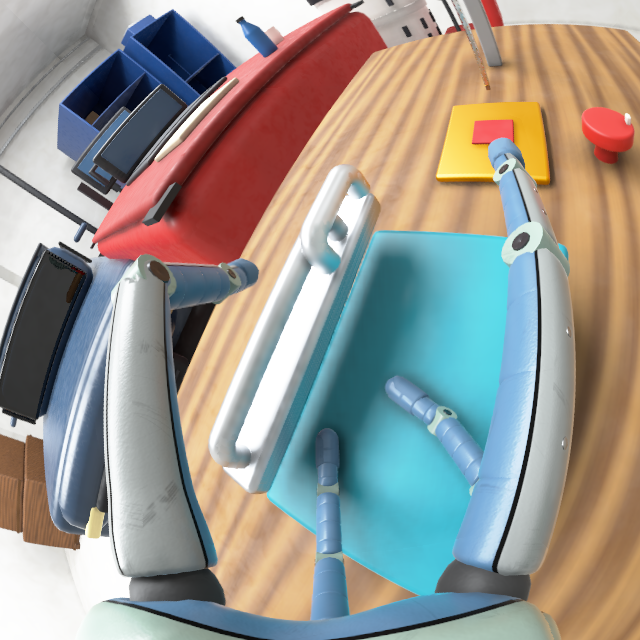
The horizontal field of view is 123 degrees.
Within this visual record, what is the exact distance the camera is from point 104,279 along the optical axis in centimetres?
155.0

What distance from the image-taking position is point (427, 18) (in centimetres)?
109.1

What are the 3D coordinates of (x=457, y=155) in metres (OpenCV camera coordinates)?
(0.170, -0.204, 0.303)

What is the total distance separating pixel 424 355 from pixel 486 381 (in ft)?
0.140

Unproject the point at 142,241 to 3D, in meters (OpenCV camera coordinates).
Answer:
(-0.588, -0.260, 0.843)

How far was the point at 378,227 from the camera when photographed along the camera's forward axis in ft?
1.131

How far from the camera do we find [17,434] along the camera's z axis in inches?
138.53

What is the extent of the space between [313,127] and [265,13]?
4152mm

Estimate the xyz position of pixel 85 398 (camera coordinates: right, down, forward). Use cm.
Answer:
(-116.2, 38.9, 112.0)

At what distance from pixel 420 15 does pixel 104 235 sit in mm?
2254

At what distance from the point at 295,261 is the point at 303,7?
4.661 meters

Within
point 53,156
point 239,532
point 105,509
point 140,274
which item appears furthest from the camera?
point 53,156

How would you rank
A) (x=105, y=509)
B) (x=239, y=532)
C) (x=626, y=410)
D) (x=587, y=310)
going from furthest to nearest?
(x=105, y=509), (x=239, y=532), (x=587, y=310), (x=626, y=410)

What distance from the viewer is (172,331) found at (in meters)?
1.457

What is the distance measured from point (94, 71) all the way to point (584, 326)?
496.8 centimetres

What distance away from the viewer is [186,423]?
0.405 metres

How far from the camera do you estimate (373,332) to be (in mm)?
204

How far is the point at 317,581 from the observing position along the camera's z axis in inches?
3.74

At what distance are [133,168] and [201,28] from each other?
4226mm

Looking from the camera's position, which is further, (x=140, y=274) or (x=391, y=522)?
(x=391, y=522)

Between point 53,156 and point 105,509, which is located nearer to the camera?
point 105,509

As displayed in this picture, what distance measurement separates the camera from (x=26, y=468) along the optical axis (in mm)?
1984
